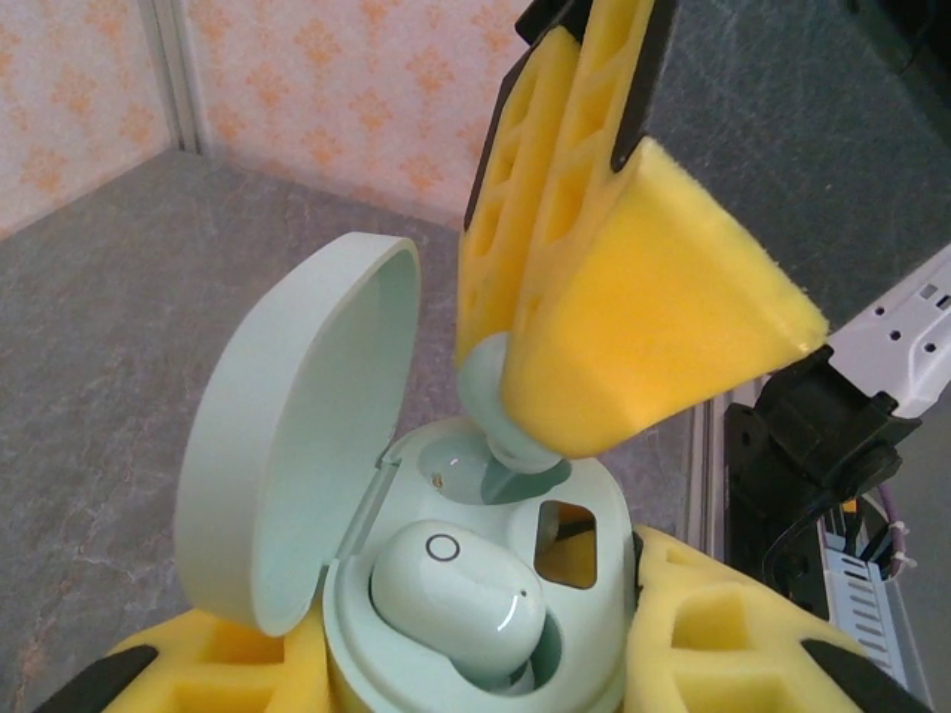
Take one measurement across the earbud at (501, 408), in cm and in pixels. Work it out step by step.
Actual size ≈ 2.1 cm
Edges: (475, 346), (528, 472)
Size in pixels = sqrt((528 - 475)^2 + (472 - 346)^2) = 137 px
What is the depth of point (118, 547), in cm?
38.3
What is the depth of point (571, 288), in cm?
6.9
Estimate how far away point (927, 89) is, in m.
0.07
